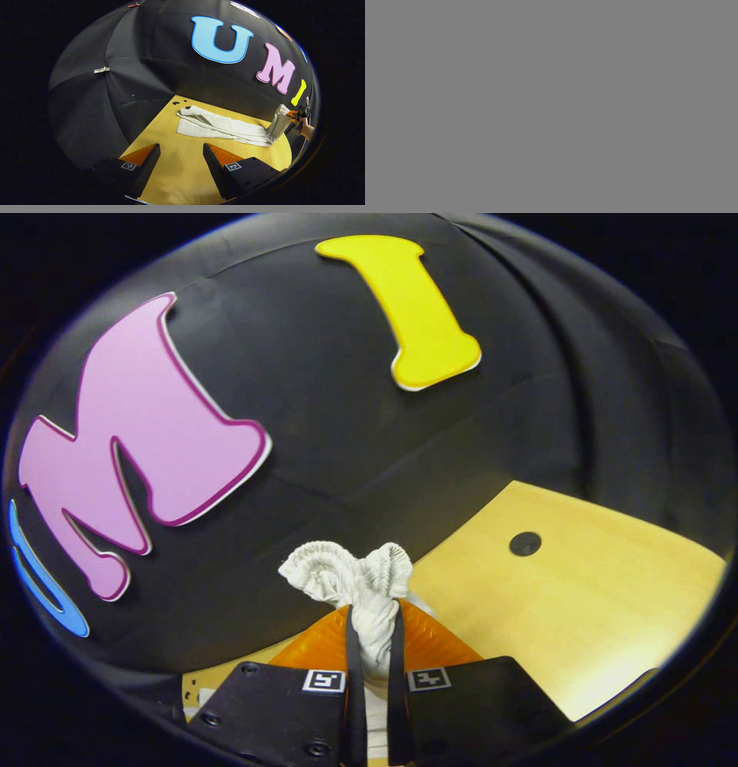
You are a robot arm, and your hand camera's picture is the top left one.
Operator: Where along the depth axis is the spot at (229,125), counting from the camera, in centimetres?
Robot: Approximately 47.3 cm.
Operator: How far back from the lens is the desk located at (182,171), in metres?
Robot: Approximately 0.218 m.
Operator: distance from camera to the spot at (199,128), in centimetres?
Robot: Approximately 42.5 cm.
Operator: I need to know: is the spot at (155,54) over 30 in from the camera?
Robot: No.
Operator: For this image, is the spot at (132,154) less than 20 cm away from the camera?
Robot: Yes.
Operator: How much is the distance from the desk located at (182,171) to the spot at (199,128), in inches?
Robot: Approximately 9.8 in.
